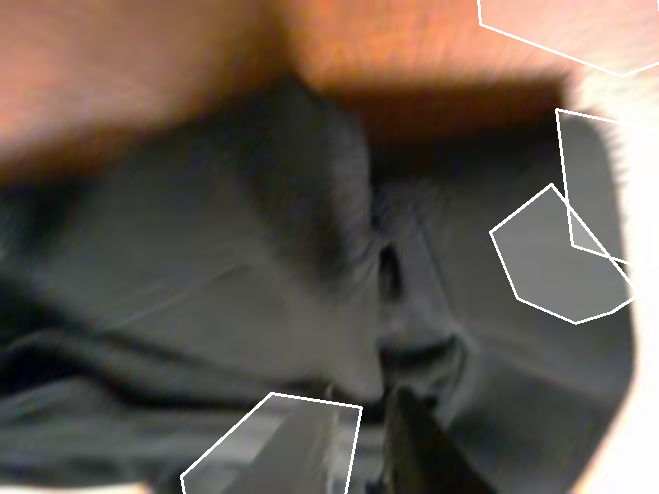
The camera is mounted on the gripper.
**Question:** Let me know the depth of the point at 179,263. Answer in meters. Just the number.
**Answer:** 0.133

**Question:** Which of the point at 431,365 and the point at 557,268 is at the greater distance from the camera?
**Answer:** point at 431,365

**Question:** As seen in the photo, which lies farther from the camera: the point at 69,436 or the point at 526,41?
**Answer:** point at 69,436

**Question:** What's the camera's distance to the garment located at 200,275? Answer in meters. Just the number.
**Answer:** 0.134

